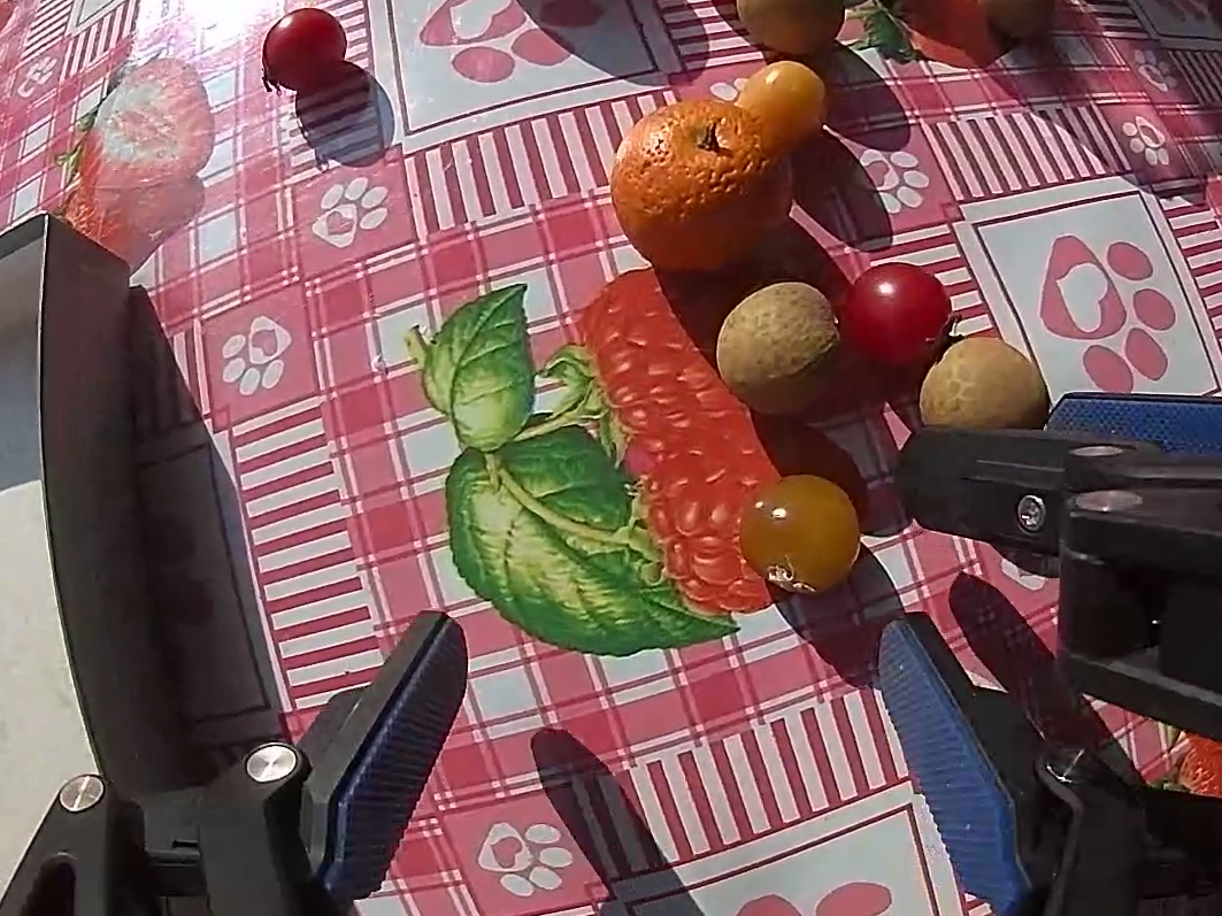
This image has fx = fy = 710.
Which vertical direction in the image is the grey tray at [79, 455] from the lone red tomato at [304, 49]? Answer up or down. down
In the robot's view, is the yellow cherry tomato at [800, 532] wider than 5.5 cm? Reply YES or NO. NO
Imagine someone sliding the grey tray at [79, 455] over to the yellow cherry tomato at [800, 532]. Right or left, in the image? right
